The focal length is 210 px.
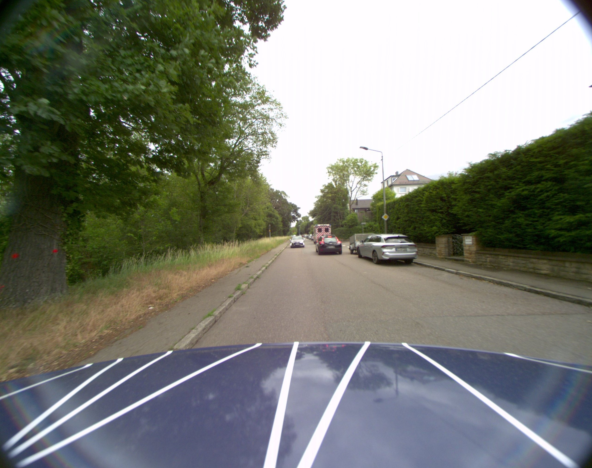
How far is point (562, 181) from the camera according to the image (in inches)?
217

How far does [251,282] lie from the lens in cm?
729

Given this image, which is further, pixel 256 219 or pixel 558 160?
pixel 256 219

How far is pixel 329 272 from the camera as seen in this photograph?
9231mm

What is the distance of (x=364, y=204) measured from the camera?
71.7 meters

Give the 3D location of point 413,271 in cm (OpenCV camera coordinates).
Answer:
(497, 159, 879)

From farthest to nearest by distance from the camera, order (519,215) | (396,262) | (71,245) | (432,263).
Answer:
(396,262) > (432,263) > (519,215) > (71,245)

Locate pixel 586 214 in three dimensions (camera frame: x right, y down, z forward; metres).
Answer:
(7.01, -0.46, 5.03)

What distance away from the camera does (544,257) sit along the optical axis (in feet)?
20.2

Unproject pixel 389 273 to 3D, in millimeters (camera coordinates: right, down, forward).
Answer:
(3820, 1609, 8481)

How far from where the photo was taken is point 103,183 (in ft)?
19.3

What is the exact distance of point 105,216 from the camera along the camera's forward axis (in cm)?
598

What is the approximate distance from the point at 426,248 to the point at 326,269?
6.45 metres

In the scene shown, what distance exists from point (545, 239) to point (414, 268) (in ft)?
13.9

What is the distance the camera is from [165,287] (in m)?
5.63

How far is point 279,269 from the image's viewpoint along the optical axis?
10494 millimetres

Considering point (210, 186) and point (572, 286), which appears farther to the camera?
point (210, 186)

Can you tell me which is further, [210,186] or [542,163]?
[210,186]

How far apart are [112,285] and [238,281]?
4006 mm

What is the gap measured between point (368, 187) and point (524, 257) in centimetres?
3255

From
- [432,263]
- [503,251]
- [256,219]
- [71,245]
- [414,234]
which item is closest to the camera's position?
[71,245]

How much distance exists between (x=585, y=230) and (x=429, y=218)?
547 centimetres

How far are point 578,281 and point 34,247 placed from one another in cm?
1260
